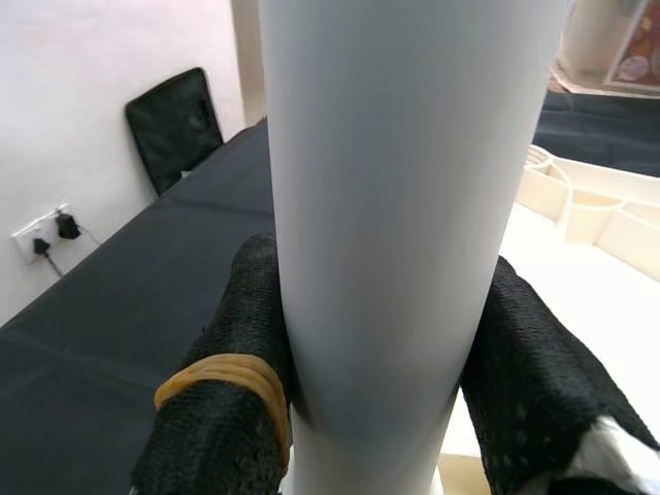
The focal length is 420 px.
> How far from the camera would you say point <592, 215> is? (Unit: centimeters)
32.2 cm
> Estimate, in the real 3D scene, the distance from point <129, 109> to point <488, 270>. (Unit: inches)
40.5 in
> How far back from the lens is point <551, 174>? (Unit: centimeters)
36.8 cm
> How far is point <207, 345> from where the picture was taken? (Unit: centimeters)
6.0 cm
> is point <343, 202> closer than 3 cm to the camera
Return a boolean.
false
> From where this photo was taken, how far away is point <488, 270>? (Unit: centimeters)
6.1 cm
